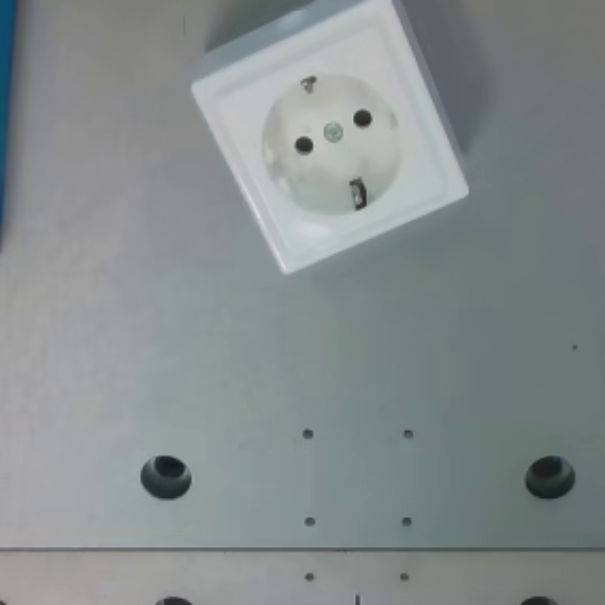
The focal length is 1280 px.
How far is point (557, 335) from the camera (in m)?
0.449
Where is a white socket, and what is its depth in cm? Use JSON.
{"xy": [324, 113], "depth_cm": 37.8}
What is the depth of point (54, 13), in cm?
39.7
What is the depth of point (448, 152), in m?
0.372
